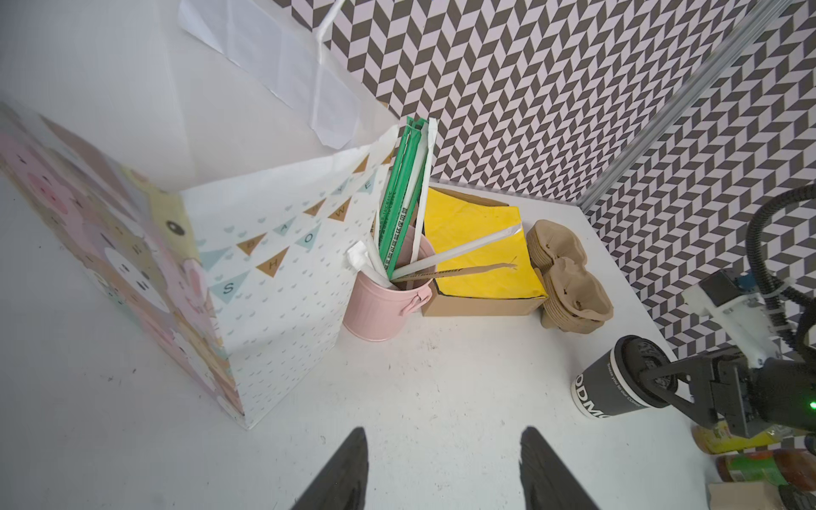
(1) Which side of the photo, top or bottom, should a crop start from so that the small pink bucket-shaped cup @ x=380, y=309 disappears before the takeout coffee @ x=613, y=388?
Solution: top
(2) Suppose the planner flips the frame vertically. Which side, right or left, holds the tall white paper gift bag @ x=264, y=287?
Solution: left
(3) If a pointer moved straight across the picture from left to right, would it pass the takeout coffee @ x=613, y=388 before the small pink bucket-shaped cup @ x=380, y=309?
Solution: no
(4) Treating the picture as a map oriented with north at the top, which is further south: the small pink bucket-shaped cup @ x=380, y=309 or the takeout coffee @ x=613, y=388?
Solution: the takeout coffee
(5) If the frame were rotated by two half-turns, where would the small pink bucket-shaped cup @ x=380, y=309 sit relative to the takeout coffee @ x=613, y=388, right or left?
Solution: left
